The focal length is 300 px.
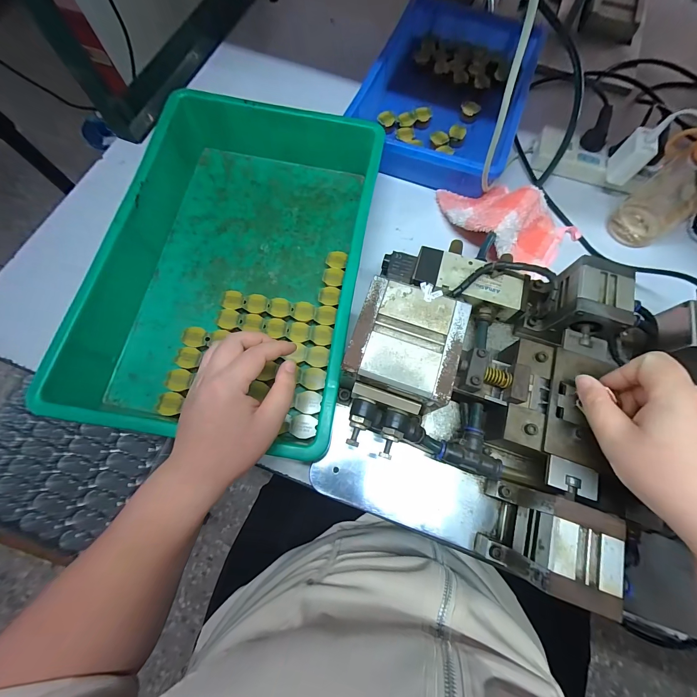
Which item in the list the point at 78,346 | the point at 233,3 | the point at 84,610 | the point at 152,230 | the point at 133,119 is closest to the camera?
the point at 84,610

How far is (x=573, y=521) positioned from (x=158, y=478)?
31.6 centimetres

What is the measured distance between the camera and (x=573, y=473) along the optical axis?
25.4 centimetres

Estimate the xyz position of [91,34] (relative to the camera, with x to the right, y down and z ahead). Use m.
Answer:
(-0.790, -0.967, 0.926)

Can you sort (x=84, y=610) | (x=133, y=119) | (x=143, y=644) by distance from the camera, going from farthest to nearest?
(x=133, y=119) → (x=143, y=644) → (x=84, y=610)

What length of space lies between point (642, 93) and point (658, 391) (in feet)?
2.108

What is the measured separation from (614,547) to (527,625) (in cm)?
25.9

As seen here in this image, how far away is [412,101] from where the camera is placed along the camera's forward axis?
1.771ft

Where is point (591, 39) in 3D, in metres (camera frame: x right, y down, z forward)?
(0.467, -0.594, 0.579)

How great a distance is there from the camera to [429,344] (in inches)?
9.99

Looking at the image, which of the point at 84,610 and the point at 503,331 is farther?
the point at 503,331

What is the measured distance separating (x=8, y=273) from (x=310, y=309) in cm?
40.6

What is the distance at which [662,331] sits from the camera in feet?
1.024

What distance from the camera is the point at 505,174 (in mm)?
504

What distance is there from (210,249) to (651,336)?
54.6cm

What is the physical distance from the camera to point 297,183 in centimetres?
46.4

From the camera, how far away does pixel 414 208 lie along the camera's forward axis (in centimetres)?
47.7

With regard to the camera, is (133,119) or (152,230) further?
(133,119)

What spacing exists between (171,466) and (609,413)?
1.099 ft

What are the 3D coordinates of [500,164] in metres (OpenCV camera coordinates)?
(0.208, -0.252, 0.413)

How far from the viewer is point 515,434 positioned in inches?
10.48

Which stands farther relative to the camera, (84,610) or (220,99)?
(220,99)

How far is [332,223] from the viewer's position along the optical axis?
0.450 meters
